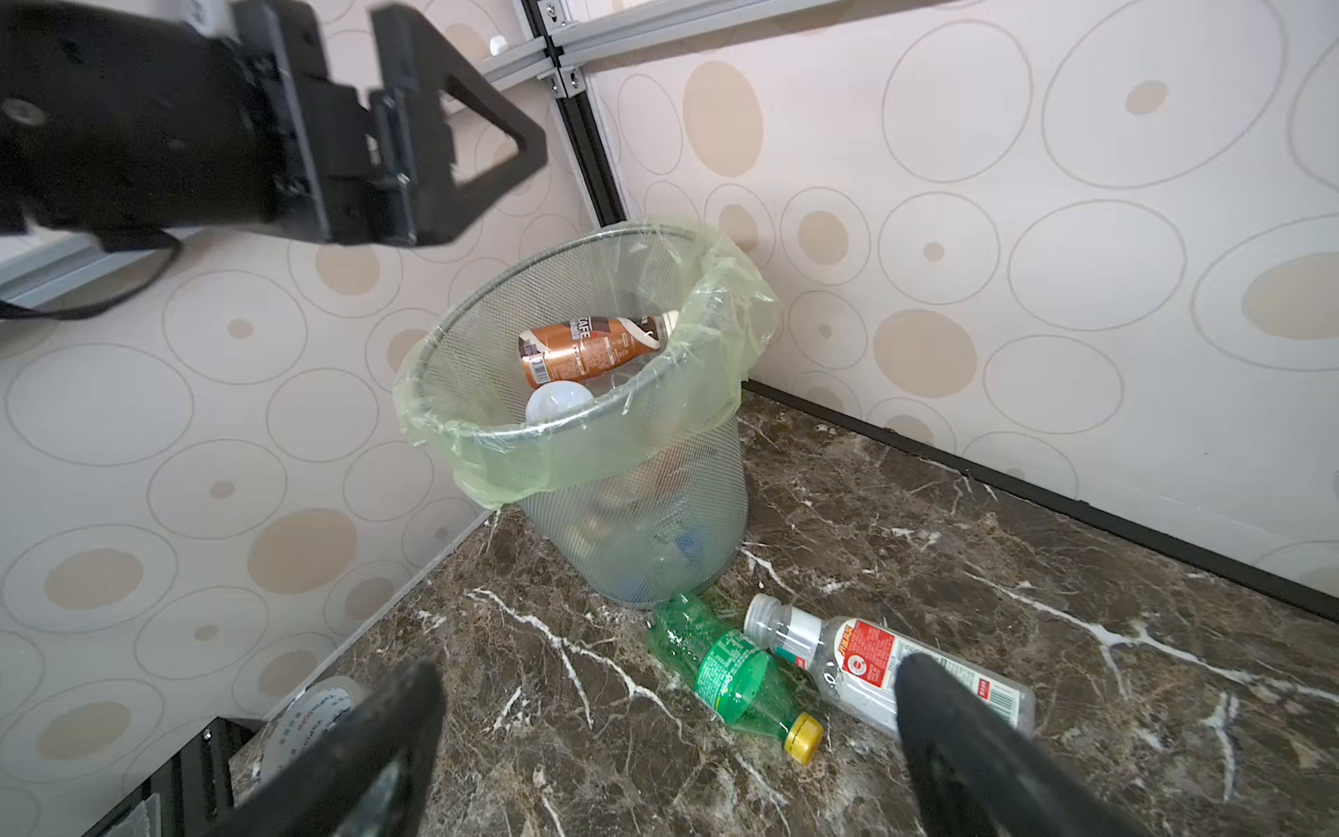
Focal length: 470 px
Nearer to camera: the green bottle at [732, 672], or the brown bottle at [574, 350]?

the green bottle

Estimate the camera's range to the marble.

approximately 13.6 in

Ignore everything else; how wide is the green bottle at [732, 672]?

approximately 2.3 in

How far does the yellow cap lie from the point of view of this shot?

approximately 13.5 in

